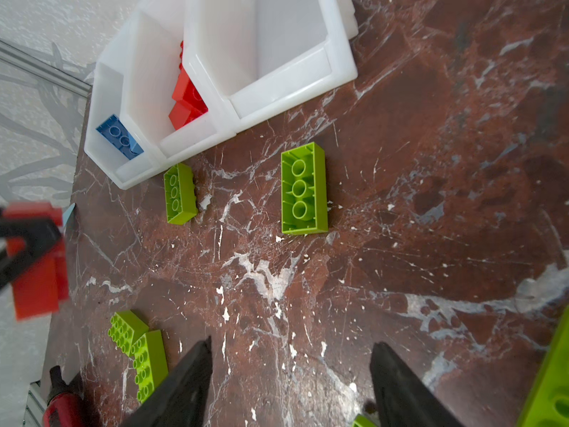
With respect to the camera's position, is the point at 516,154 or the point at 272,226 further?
the point at 272,226

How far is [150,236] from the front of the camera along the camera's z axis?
35.4 cm

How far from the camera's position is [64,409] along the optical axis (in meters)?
0.369

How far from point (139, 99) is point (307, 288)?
0.267m

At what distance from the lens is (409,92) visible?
0.563ft

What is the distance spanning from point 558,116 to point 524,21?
59 mm

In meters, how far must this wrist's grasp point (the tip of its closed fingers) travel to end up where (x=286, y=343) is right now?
0.116

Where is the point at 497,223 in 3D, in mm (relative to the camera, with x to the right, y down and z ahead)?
(119, 5, 133)

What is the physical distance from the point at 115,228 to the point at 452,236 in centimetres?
49.2

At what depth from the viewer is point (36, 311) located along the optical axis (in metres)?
0.153

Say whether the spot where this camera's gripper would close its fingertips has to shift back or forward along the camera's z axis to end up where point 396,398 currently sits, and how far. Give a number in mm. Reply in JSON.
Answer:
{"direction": "back", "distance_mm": 22}

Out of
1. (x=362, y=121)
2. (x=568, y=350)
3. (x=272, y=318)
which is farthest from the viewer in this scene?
(x=272, y=318)

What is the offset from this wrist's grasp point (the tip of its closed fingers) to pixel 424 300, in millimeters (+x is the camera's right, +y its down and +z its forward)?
(87, 0, 54)

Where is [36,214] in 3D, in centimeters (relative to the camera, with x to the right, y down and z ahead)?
(-16.1, 0.0, 15.8)

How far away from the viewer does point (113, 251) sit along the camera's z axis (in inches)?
16.54

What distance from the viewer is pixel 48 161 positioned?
645mm

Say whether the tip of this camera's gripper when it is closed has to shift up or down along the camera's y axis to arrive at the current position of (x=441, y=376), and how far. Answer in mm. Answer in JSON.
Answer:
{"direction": "down", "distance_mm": 37}

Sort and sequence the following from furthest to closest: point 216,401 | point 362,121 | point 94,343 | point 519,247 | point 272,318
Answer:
point 94,343 → point 216,401 → point 272,318 → point 362,121 → point 519,247

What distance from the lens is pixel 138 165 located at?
31.9 cm

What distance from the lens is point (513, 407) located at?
0.119m

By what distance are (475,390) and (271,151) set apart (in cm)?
21.9

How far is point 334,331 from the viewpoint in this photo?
177mm

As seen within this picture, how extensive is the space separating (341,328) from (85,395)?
483 mm

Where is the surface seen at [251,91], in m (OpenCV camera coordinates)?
(-0.027, -0.095, 0.203)

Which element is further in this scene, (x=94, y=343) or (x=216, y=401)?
(x=94, y=343)

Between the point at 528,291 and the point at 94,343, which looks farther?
the point at 94,343
